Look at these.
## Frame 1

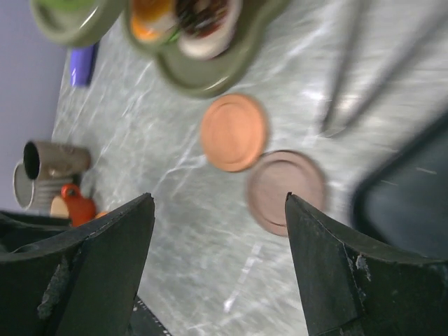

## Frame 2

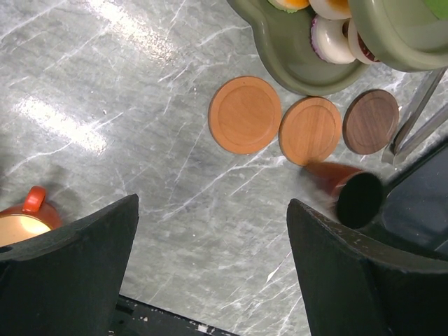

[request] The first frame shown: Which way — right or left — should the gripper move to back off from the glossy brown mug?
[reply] right
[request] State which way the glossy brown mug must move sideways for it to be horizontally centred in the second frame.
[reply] left
